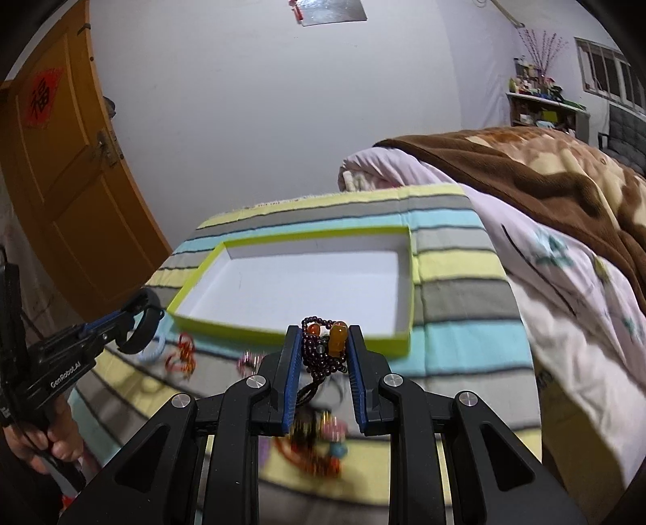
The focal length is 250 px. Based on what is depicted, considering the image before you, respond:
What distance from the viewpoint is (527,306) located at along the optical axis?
291 millimetres

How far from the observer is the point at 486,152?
50.7cm

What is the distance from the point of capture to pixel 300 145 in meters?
1.239

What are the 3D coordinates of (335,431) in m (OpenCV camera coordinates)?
(0.010, 0.114, 0.150)

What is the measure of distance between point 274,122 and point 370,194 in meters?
1.004

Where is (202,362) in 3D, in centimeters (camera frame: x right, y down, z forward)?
(-12.9, 10.0, 23.6)

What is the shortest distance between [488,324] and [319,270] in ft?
0.654

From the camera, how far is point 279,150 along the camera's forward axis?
1222mm

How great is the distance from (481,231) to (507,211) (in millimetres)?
159

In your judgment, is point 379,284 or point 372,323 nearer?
point 372,323

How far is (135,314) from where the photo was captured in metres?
0.189

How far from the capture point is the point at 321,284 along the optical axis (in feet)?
0.928

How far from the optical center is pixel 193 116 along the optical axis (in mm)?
978

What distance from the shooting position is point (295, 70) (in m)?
0.984

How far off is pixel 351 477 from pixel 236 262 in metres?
0.328

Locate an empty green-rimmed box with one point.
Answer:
(405, 279)

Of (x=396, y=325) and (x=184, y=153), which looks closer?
(x=396, y=325)

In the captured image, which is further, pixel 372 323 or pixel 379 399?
pixel 372 323

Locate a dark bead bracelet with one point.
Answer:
(320,355)

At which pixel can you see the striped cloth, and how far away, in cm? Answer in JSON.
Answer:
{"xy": [456, 299], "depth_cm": 21.2}
